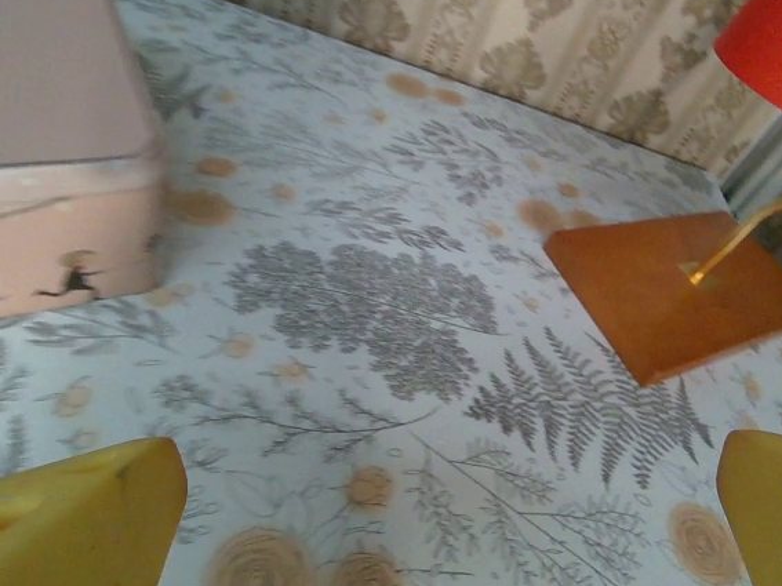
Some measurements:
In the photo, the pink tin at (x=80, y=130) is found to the left of the gripper.
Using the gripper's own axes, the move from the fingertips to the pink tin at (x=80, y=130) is 0.143 m to the left, 0.029 m up and 0.142 m forward.
